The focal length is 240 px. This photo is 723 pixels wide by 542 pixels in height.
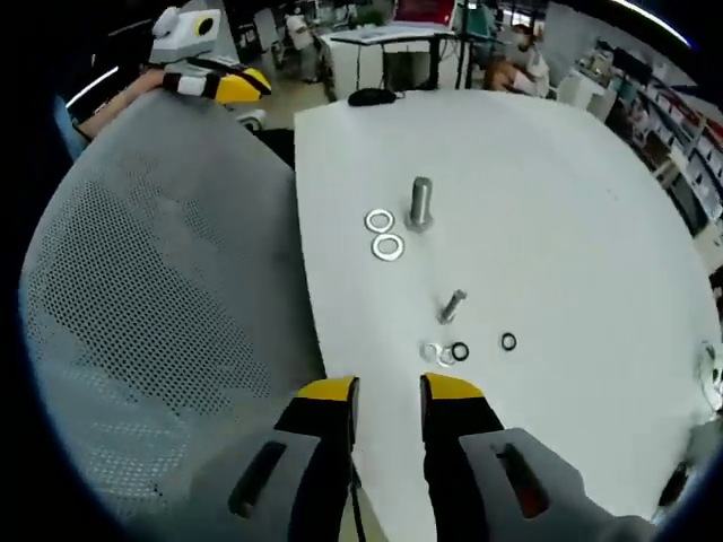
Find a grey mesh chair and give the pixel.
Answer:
(147, 294)

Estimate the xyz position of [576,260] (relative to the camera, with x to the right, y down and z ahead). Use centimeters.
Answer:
(27.7, -1.6, 25.1)

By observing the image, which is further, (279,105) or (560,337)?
(279,105)

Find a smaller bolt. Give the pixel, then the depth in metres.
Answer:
(452,305), 0.188 metres

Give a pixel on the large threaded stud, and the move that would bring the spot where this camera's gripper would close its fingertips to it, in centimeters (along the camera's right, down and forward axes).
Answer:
(421, 204), offset (3.3, -12.5, 11.0)

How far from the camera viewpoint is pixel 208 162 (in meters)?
0.189

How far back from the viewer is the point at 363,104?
1.489ft

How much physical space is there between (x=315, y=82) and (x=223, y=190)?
4269 millimetres

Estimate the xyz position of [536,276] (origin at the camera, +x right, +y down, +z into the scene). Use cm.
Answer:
(18.9, 0.5, 24.4)

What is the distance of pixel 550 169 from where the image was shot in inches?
13.39

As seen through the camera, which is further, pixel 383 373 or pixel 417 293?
pixel 417 293

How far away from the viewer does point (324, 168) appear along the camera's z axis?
0.345m

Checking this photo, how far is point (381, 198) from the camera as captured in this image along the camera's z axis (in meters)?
0.306

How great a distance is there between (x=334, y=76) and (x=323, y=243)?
2.401 metres

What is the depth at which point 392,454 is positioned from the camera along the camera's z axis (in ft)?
0.559

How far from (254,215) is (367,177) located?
0.166m

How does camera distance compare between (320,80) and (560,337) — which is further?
(320,80)

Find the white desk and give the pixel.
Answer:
(542,204)

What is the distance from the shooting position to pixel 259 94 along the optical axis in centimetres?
16.5

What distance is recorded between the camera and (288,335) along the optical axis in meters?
0.242

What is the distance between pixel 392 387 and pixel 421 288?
0.104m
